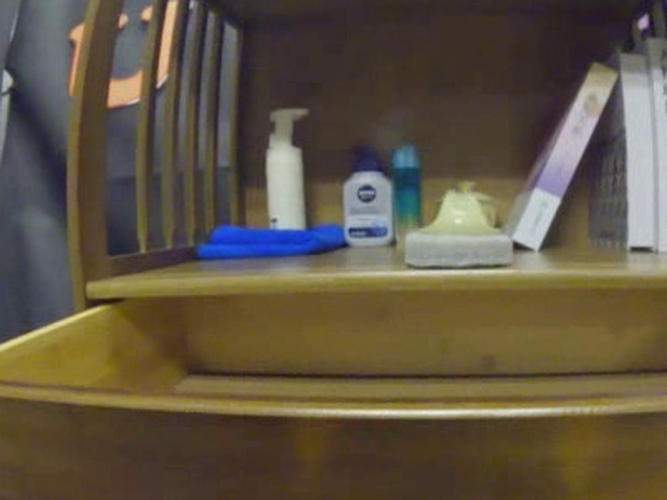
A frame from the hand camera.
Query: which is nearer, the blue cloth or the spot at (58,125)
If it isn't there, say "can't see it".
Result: The blue cloth, I think.
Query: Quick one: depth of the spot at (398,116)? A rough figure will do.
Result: I'd say 679 mm.
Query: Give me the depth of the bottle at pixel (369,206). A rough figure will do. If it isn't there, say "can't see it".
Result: Close to 658 mm.
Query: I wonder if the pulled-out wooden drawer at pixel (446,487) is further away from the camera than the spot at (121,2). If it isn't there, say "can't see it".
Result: no
